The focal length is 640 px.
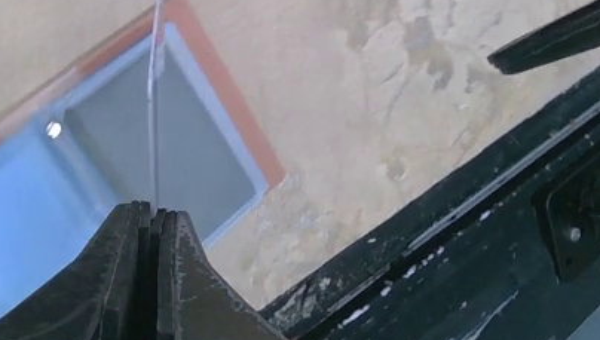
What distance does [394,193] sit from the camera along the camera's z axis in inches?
15.07

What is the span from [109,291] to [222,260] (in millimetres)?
229

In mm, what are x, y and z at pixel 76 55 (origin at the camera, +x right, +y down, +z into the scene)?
(-93, -47, 254)

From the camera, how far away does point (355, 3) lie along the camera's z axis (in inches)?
13.51

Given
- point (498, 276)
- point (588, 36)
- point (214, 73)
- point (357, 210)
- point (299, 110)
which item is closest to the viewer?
point (588, 36)

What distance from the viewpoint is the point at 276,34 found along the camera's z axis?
0.315 m

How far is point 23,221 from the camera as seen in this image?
0.793 ft

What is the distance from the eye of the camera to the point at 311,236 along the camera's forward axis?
1.146 ft

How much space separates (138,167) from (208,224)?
0.149 feet

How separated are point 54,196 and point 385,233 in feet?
0.664

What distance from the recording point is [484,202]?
0.436 m

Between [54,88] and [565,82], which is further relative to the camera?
[565,82]

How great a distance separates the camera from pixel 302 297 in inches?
13.88

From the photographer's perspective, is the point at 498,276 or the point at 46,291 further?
the point at 498,276

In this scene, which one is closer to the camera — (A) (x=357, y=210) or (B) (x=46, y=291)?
(B) (x=46, y=291)

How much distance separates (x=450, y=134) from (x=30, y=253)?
25.9cm

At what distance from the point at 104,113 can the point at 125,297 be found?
0.594 ft

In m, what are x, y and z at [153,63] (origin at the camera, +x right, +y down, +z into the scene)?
(-0.062, -0.045, 0.265)

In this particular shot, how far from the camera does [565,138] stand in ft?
1.579

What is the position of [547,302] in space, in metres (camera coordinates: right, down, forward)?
(0.163, 0.088, 0.477)

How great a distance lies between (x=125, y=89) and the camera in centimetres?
26.0

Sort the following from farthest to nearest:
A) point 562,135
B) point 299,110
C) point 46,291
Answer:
point 562,135 → point 299,110 → point 46,291

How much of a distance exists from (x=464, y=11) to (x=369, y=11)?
0.251 ft
